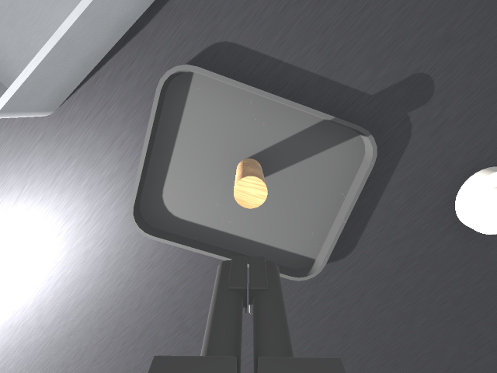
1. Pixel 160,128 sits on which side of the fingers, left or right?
left
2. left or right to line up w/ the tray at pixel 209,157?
left
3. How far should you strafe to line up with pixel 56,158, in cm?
left by 24.6
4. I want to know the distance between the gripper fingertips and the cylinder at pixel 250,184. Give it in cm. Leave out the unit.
12.6
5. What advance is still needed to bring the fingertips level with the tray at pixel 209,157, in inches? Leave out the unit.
8.5
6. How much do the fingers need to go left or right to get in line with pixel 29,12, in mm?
left by 239
